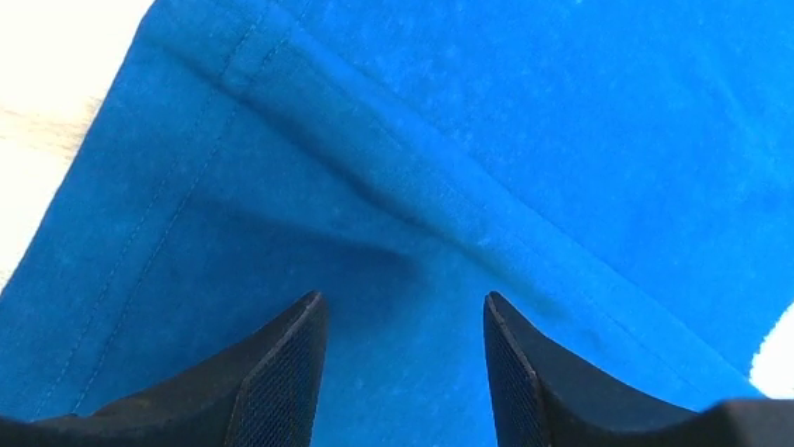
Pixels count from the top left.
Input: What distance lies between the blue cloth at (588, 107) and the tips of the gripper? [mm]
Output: 92 millimetres
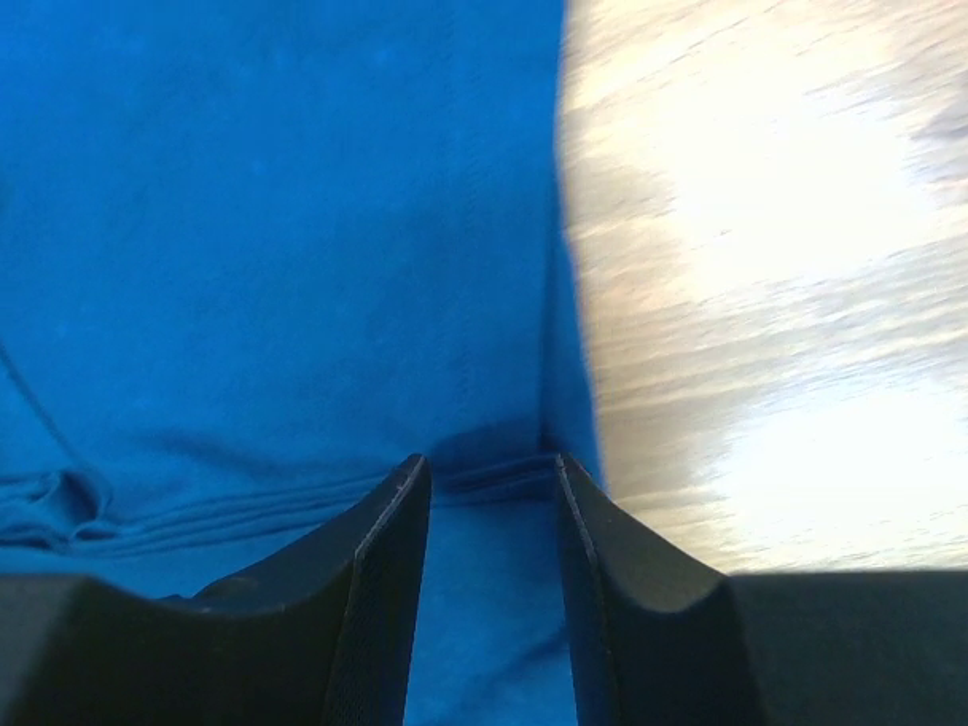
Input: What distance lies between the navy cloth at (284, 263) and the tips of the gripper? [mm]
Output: 75 millimetres
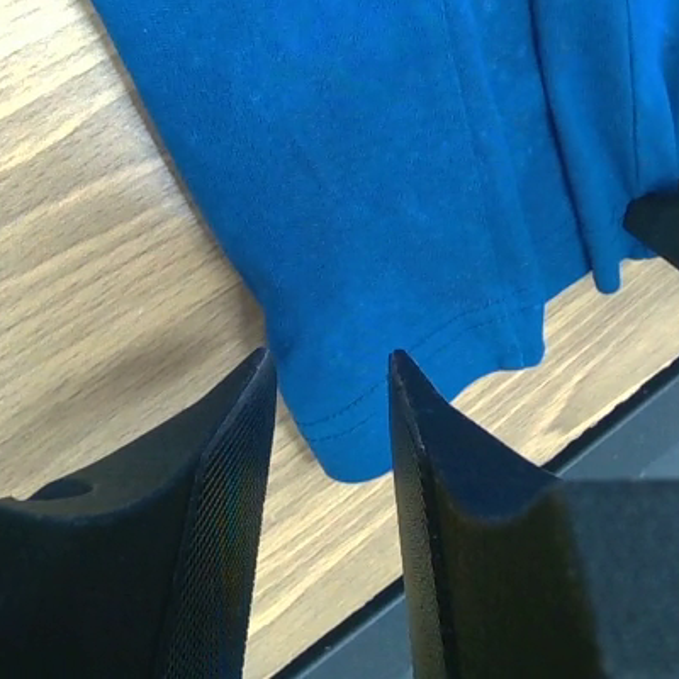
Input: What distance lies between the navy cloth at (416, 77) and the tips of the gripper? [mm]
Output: 74 millimetres
